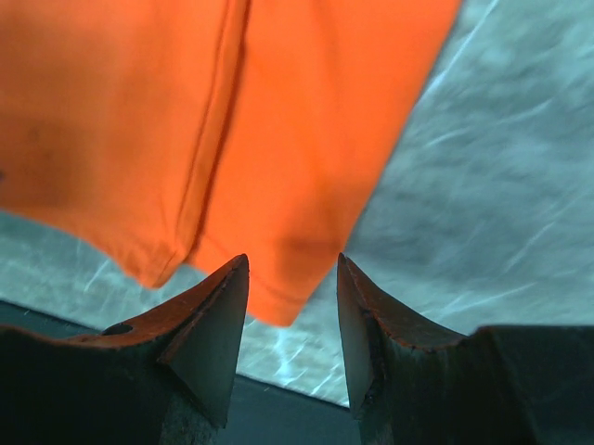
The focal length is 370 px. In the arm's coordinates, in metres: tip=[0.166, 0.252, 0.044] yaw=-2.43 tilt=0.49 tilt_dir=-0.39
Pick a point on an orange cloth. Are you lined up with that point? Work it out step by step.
Orange cloth: pixel (197, 132)
Spot straight below the gripper: (309, 232)
Offset right in the image ≈ -0.047 m
Offset up in the image ≈ 0.048 m
Image right, in the arm's axes = (cos(yaw), sin(yaw)) = (cos(-2.43), sin(-2.43)) = (-0.757, -0.653)
Image up, in the arm's axes = (-sin(yaw), cos(yaw)) = (0.653, -0.757)
Move = offset right * image right + offset up * image up = -0.047 * (-0.757, -0.653) + 0.048 * (0.653, -0.757) = (0.067, -0.006) m
New position = tip + move = (0.166, 0.252) + (0.067, -0.006) = (0.233, 0.246) m
Length of the move = sqrt(0.067^2 + (-0.006)^2) = 0.067 m
Lined up (within 0.02 m)? 0.067 >= 0.02, so no
